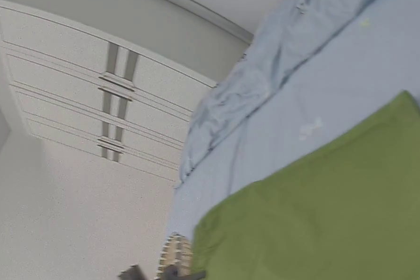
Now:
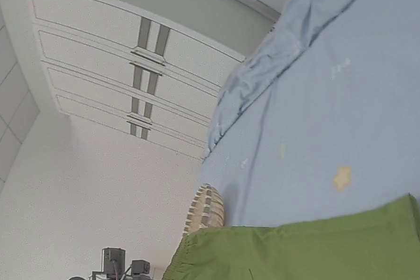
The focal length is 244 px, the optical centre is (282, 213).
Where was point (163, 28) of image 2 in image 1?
[131, 53]
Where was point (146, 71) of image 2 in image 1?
[115, 96]
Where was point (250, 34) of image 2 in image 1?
[222, 58]
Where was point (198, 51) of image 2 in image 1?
[168, 77]
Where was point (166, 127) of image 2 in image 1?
[138, 150]
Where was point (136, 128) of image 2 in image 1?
[107, 151]
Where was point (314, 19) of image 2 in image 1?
[285, 60]
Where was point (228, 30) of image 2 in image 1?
[198, 55]
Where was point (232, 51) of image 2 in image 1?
[203, 77]
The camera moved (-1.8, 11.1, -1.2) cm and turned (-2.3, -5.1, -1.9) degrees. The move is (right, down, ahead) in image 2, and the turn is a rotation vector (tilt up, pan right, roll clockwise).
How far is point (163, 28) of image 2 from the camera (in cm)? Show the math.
Match in image 1: (131, 53)
Lens distortion: too large to triangulate
Depth by eye ≈ 108.1 cm
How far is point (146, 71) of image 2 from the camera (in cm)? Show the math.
Match in image 1: (115, 96)
Lens distortion: too large to triangulate
Depth by eye ≈ 140.7 cm
